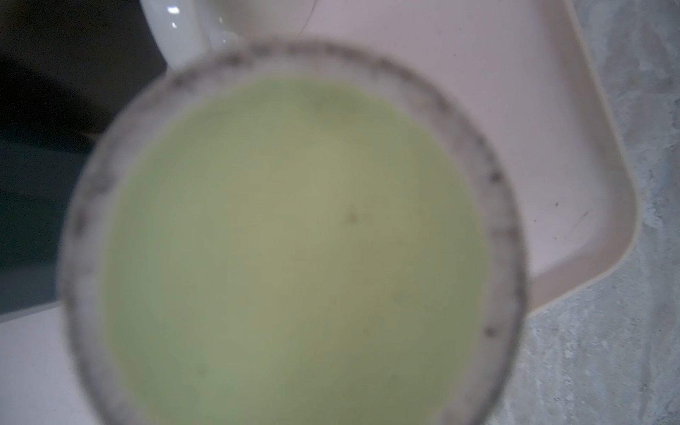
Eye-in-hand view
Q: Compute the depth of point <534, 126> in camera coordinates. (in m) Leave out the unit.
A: 0.133
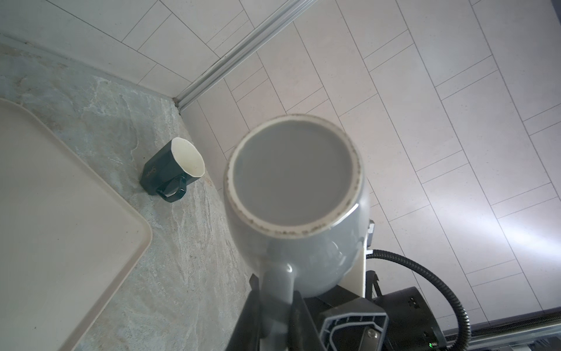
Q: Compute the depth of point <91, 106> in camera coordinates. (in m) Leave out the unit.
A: 0.380
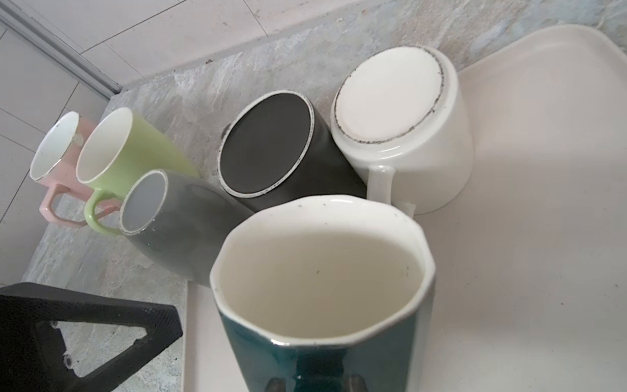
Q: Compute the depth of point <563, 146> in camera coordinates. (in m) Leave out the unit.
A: 0.226
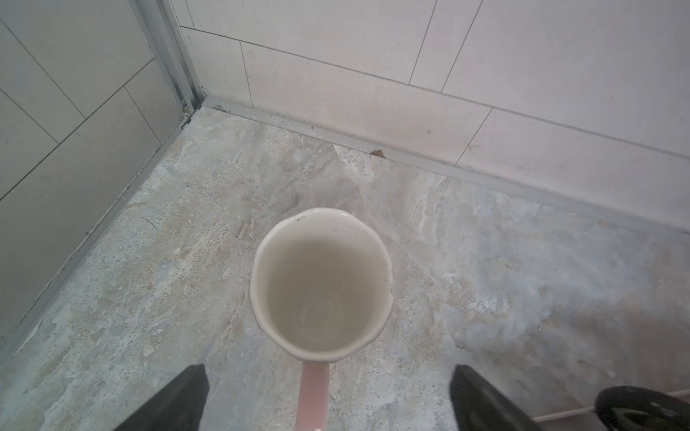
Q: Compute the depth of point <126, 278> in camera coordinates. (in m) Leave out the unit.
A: 0.237
